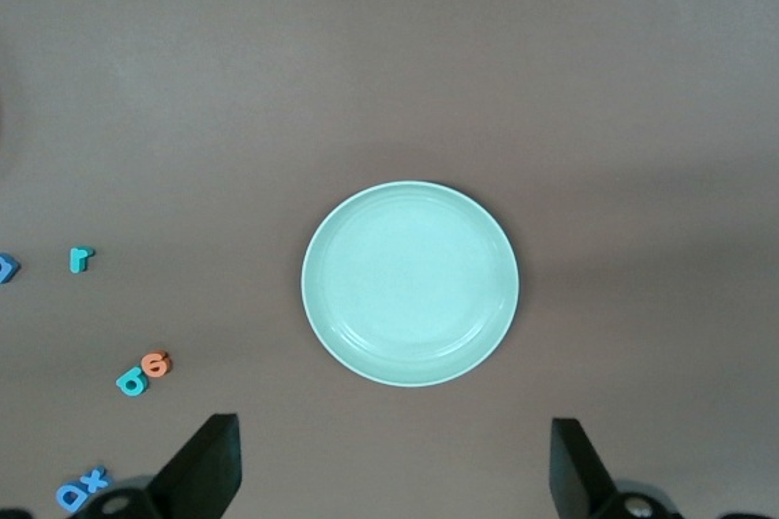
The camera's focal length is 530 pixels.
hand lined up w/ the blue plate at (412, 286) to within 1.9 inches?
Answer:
yes
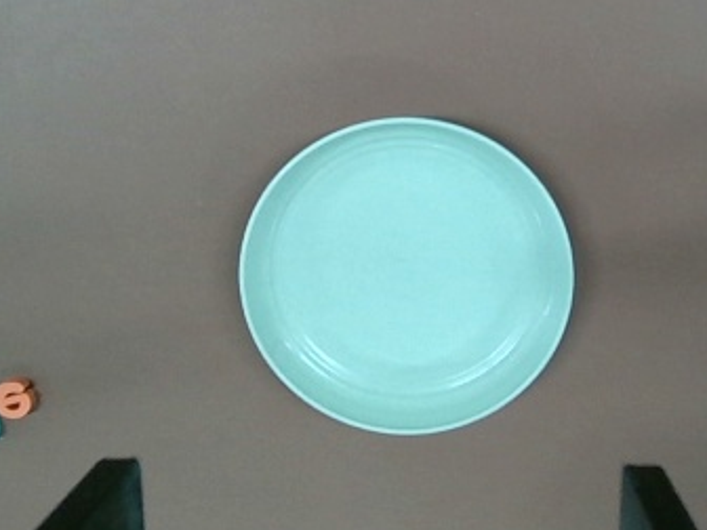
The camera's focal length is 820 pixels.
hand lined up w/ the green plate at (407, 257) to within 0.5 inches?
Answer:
no
